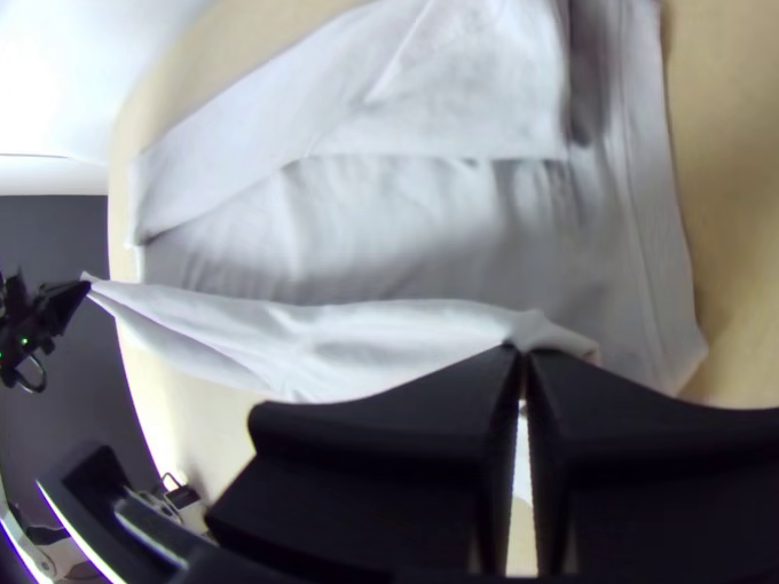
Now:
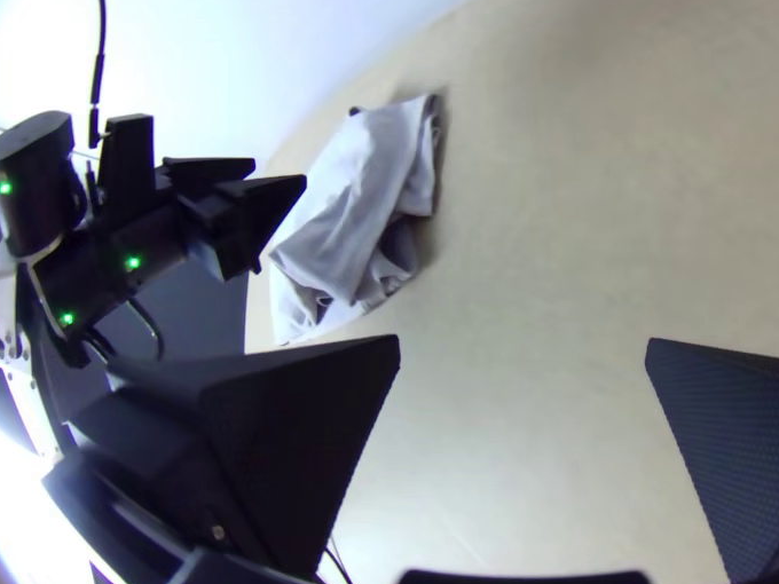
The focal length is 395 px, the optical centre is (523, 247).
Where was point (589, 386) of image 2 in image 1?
hidden
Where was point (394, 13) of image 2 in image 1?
out of view
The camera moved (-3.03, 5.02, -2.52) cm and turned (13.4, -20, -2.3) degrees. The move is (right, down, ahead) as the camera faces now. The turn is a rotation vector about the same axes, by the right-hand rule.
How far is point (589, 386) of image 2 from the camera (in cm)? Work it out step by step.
Match in image 1: hidden, so can't triangulate
Depth by eye ≈ 21.0 cm
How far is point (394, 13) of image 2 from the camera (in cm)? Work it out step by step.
Match in image 1: out of view, so can't triangulate
Depth by eye ≈ 40.0 cm
